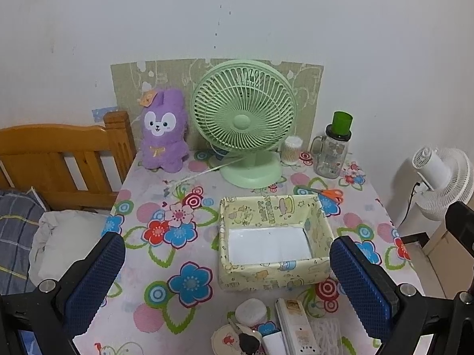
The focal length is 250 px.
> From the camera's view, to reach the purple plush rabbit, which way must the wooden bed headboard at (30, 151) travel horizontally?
right
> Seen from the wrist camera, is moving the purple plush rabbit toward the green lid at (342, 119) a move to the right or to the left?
right
